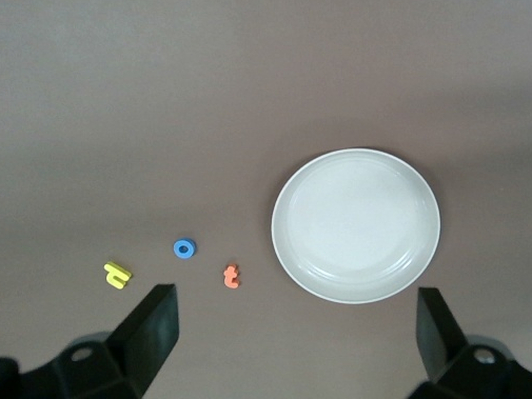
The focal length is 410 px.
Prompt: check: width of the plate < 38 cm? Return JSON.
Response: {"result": true}

